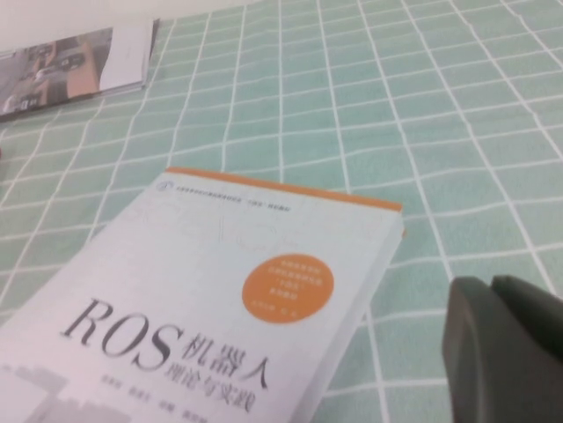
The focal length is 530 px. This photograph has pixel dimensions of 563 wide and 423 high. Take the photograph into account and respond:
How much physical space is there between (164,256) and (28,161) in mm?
244

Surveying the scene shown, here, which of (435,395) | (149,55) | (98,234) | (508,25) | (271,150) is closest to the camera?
(435,395)

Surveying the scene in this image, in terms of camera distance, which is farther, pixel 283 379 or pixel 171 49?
pixel 171 49

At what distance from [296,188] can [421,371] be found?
0.490ft

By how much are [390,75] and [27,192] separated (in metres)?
0.34

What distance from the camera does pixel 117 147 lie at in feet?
1.59

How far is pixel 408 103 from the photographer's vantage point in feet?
1.46

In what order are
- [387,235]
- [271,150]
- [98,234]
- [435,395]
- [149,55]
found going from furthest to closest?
[149,55]
[271,150]
[98,234]
[387,235]
[435,395]

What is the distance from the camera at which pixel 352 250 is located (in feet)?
0.99

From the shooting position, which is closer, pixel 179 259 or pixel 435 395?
pixel 435 395

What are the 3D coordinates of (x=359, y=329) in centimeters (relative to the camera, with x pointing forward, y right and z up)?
(28.1, 4.5, -5.9)

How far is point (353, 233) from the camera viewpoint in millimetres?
314

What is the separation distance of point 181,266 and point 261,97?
0.23 metres

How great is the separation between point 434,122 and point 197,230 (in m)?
0.20

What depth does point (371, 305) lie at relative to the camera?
0.29 m

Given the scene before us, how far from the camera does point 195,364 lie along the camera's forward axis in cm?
26.4

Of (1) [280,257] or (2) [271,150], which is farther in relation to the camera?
(2) [271,150]

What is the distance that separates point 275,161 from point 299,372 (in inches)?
7.98

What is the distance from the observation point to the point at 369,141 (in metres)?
0.41

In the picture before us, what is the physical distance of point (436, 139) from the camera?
0.40 metres

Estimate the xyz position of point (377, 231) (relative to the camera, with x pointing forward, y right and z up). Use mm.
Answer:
(311, 60, -8)

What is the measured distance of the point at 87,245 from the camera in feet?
1.17

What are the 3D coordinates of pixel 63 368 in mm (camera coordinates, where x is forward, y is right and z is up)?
(277, -109, -78)
